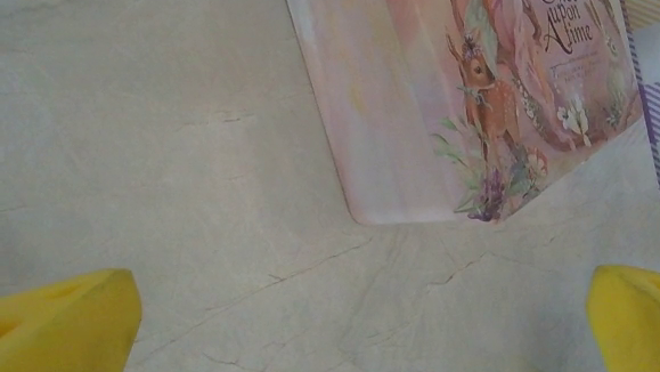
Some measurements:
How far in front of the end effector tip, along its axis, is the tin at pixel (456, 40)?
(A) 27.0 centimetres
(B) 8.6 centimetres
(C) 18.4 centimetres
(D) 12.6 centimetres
D
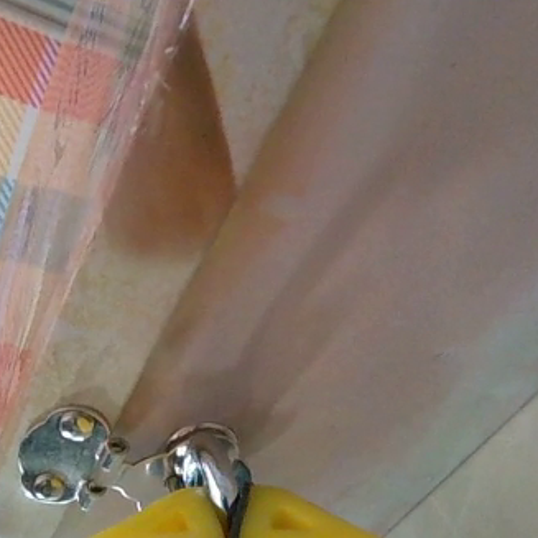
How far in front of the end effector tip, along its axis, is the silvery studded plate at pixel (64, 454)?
0.9 centimetres.
